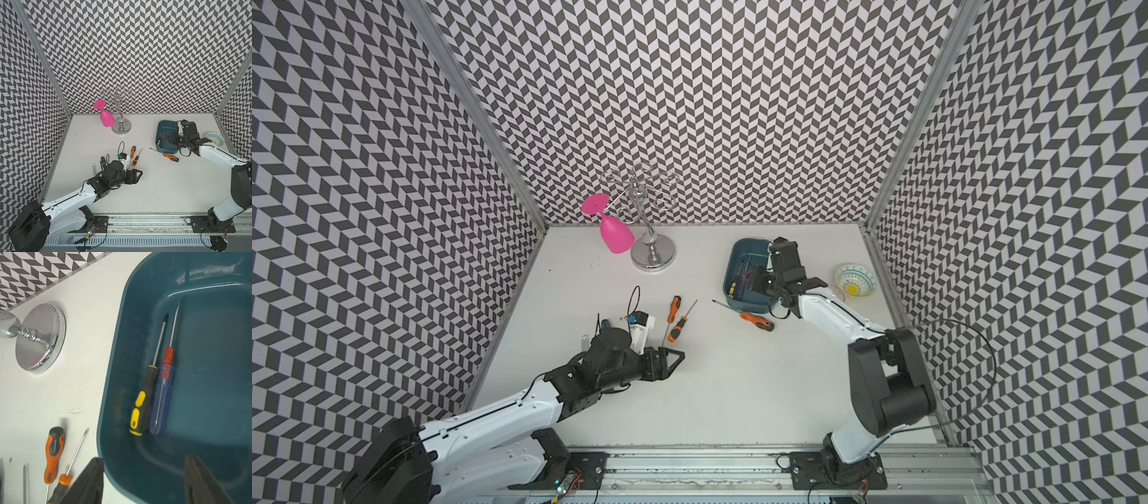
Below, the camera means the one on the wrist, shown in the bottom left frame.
Moving straight along its axis, the tool tip reaches the level of the black-and-yellow screwdriver at (142, 401) after 4 inches.
To point right at the dark teal storage box at (232, 333), the image-frame shift for the gripper is up.
With the gripper as reference, the dark teal storage box at (232, 333) sits to the right.
Relative to the camera, the dark teal storage box at (232, 333) sits at a depth of 8 inches.
